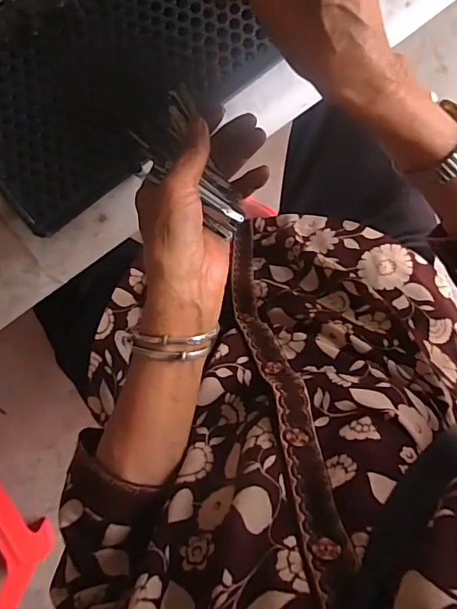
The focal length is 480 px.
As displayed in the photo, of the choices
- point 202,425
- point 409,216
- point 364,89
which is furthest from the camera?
point 409,216

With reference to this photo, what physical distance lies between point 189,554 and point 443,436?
0.182 m

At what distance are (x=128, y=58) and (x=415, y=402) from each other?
1.074ft

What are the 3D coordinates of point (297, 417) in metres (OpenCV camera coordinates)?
(0.047, 0.075, 0.342)

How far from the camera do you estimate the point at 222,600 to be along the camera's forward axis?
25.0cm

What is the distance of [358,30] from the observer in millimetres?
247

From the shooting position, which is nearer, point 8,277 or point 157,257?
point 157,257

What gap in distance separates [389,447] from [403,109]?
205 mm

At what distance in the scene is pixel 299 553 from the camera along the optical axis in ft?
0.861

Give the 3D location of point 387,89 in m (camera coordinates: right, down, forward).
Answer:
(0.092, -0.125, 0.271)

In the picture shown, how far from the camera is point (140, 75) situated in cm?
35.1

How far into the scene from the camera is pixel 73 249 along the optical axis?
442mm

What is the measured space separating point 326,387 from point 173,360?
11.1 centimetres

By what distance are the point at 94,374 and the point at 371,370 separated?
26.8 cm

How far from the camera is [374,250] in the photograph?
19.87 inches

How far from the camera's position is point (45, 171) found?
1.164ft

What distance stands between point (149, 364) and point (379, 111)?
0.215 meters

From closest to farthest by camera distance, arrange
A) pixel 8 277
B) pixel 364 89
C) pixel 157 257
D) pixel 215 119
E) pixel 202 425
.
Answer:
pixel 364 89 → pixel 157 257 → pixel 215 119 → pixel 202 425 → pixel 8 277

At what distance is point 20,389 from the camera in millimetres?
1080

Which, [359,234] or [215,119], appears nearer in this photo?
[215,119]

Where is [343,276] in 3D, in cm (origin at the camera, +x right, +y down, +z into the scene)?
(11.1, -2.9, 47.2)

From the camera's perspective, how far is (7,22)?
1.096 feet

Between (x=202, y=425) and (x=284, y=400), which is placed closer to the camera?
(x=284, y=400)
